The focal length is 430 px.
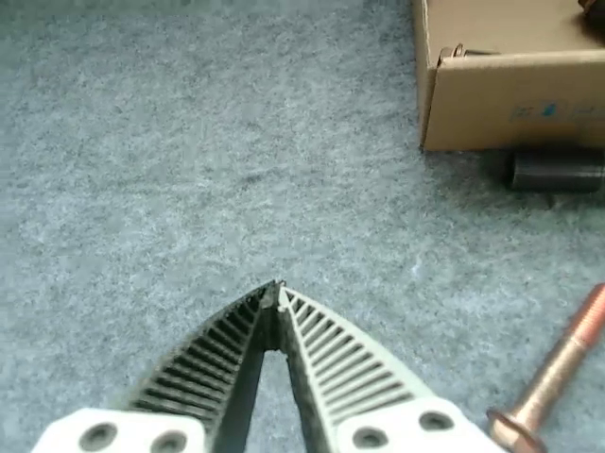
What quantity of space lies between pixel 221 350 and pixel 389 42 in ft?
0.663

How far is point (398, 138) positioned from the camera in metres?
0.209

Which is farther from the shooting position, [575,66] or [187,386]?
[575,66]

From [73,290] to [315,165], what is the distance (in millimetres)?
131

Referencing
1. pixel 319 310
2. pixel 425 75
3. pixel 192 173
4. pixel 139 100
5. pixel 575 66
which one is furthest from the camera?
pixel 139 100

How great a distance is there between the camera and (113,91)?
0.261m

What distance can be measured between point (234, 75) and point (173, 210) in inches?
3.53

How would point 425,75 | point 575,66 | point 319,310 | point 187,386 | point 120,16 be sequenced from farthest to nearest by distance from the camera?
1. point 120,16
2. point 425,75
3. point 575,66
4. point 319,310
5. point 187,386

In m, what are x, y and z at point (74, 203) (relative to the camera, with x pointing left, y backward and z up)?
(0.122, -0.228, 0.013)

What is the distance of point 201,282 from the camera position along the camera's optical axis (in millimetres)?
194

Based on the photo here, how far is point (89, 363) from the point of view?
187 mm

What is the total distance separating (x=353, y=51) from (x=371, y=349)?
0.190 metres

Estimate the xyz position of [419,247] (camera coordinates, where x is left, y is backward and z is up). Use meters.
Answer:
(-0.050, -0.183, -0.009)

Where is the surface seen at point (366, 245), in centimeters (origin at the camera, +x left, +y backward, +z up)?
(-2.8, -18.8, -0.8)

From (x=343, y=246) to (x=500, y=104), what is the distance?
8.5cm

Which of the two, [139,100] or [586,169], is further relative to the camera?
[139,100]

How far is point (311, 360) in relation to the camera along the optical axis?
0.310ft

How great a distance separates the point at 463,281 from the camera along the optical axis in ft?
0.569

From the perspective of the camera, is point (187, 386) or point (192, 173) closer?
point (187, 386)

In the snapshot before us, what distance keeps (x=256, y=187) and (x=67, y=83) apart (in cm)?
15.7

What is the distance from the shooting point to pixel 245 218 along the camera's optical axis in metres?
0.205

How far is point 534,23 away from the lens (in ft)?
0.724

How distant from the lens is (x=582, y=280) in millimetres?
166
